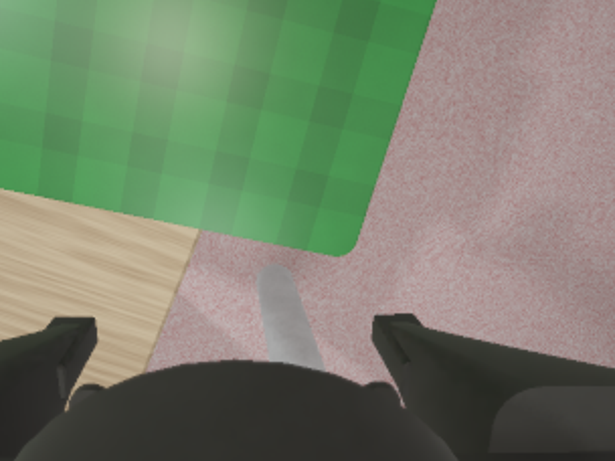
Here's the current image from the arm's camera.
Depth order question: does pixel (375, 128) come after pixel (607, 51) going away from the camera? no
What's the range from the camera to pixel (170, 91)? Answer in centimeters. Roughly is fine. Roughly 18 cm from the viewpoint.
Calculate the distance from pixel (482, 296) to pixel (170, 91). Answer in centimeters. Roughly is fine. ~113 cm
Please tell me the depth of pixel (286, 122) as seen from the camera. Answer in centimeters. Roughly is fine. The camera is 20 cm from pixel (286, 122).
